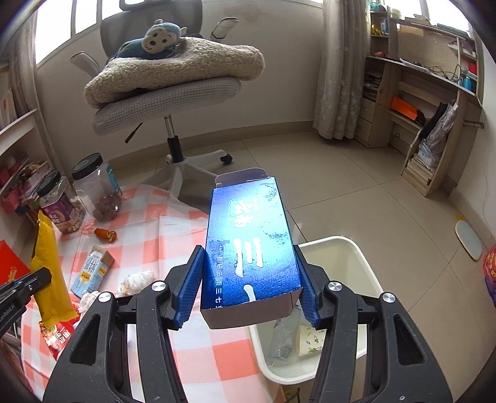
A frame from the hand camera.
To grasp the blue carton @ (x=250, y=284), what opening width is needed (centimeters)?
5.4 cm
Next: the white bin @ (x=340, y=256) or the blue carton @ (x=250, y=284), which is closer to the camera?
The blue carton
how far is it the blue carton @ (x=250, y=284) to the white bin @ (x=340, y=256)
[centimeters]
32.1 cm
